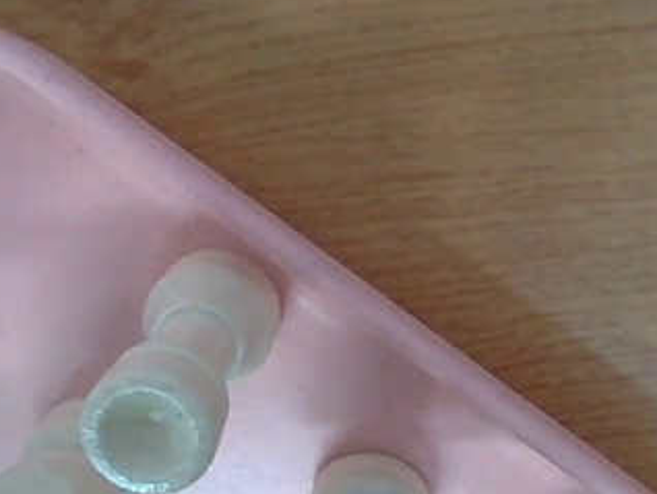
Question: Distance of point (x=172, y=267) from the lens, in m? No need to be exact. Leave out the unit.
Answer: 0.10

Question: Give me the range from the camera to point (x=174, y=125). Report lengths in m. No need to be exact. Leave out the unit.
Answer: 0.10

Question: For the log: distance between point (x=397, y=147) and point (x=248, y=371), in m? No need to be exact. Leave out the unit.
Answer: 0.03

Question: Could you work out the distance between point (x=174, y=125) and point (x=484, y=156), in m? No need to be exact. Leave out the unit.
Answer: 0.04

